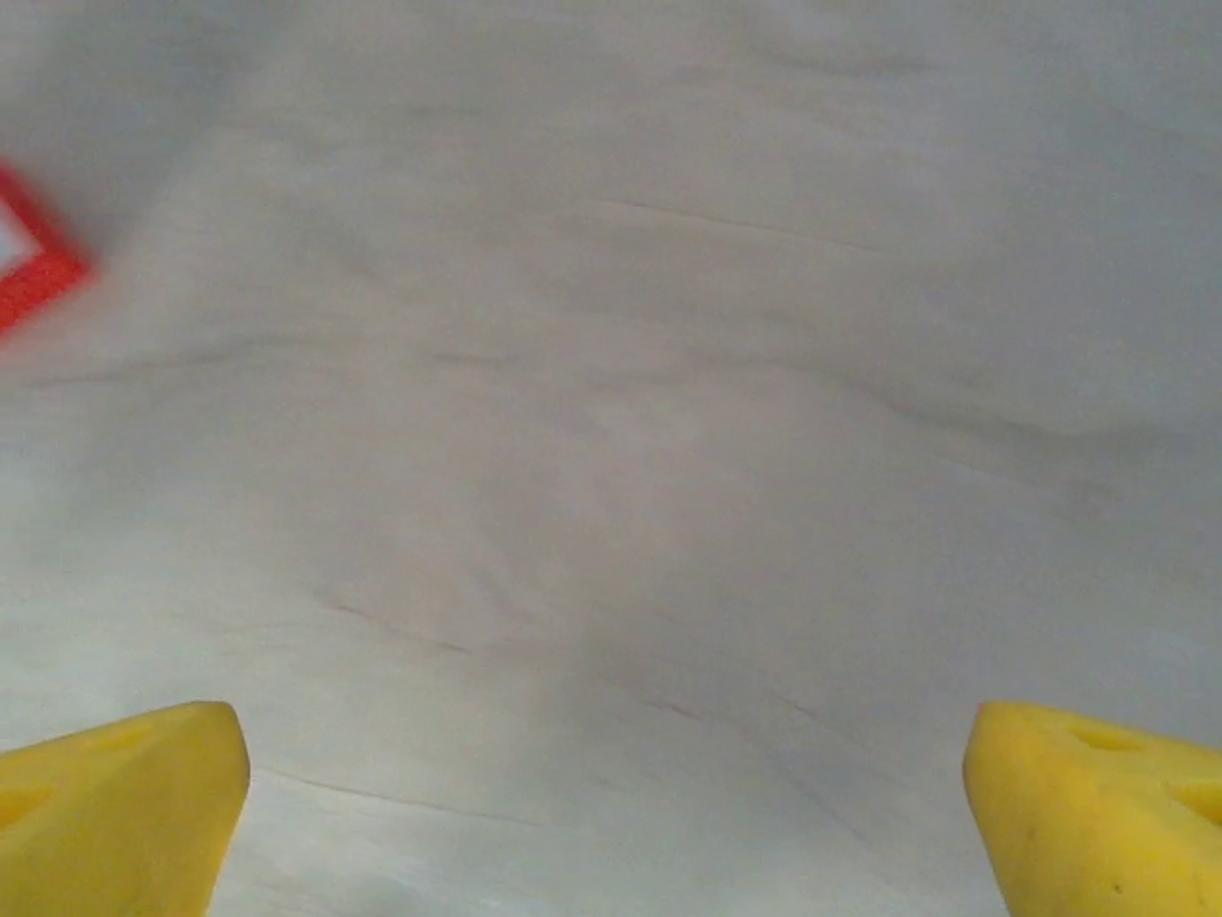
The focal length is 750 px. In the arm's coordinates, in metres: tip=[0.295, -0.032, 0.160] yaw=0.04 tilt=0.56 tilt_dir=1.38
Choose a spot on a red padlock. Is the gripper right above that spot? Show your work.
Red padlock: at (44, 266)
Where the gripper would land: (539, 612)
Gap right in the image ≈ -0.142 m
Gap up in the image ≈ 0.103 m
Image right, in the arm's axes = (cos(yaw), sin(yaw)) = (cos(0.04), sin(0.04)) = (0.999, 0.040)
Image up, in the arm's axes = (-sin(yaw), cos(yaw)) = (-0.040, 0.999)
Move = gap right × image right + gap up × image up = -0.142 × (0.999, 0.040) + 0.103 × (-0.040, 0.999) = (-0.146, 0.097) m
Goal = tip + move = (0.295, -0.032) + (-0.146, 0.097) = (0.149, 0.065) m
Distance to move = √((-0.146)² + 0.097²) = 0.175 m
Lined up (within 0.02 m)? 0.175 ≥ 0.02, so no
